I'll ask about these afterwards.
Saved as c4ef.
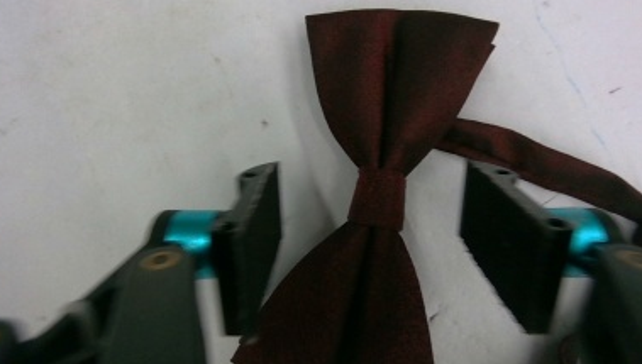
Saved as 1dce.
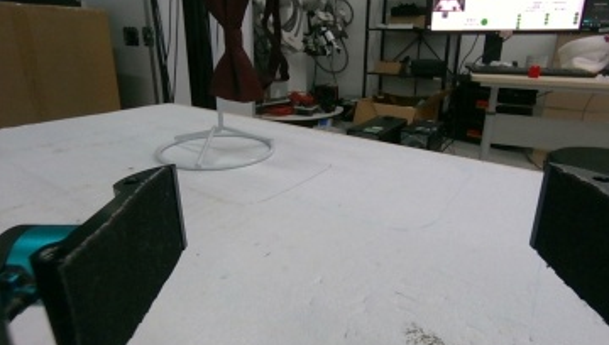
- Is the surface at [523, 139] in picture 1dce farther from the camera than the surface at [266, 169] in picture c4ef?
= Yes.
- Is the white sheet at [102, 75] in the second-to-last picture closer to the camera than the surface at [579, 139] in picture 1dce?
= Yes.
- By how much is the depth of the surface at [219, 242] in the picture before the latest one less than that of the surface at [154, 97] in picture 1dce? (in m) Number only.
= 2.225
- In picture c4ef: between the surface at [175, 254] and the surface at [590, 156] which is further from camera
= surface at [590, 156]
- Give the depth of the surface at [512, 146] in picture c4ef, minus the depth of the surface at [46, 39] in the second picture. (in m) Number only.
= -1.607
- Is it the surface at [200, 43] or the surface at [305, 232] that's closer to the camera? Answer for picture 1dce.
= surface at [305, 232]
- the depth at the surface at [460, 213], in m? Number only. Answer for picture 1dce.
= 0.290
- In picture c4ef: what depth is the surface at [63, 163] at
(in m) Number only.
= 0.120
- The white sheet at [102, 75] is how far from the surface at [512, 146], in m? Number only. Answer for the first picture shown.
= 0.136
